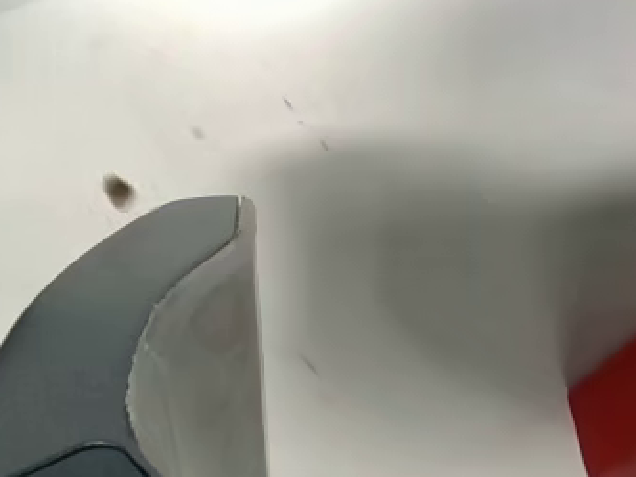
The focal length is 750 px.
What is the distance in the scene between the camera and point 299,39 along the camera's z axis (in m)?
0.199

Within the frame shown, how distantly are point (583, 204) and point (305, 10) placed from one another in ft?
0.304

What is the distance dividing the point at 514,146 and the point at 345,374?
9.6 centimetres

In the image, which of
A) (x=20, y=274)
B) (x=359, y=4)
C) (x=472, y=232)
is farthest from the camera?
(x=20, y=274)

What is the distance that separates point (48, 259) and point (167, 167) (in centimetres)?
5.8

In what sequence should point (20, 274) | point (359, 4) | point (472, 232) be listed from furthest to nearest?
1. point (20, 274)
2. point (472, 232)
3. point (359, 4)

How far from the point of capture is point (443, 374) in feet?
0.825

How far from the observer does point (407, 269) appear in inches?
9.13

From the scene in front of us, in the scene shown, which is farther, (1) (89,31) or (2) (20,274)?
(2) (20,274)

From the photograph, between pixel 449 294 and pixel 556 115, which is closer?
pixel 556 115

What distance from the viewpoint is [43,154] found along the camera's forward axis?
22.4 centimetres

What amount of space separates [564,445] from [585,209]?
9.2 centimetres

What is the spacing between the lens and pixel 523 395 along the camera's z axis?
25.3 cm

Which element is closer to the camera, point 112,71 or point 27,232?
point 112,71

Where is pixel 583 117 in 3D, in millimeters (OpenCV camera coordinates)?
(68, -31, 203)

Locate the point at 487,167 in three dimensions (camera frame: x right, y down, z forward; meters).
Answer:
(0.046, -0.019, 0.212)

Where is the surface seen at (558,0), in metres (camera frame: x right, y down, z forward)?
(0.057, -0.057, 0.188)

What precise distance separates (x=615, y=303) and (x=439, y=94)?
85mm

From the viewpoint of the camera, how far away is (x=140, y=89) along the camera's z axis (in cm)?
21.0

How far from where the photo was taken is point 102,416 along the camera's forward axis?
0.075 meters

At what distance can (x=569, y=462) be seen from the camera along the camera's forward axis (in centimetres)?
26.6

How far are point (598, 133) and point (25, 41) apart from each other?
0.157 meters

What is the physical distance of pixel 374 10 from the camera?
0.193m
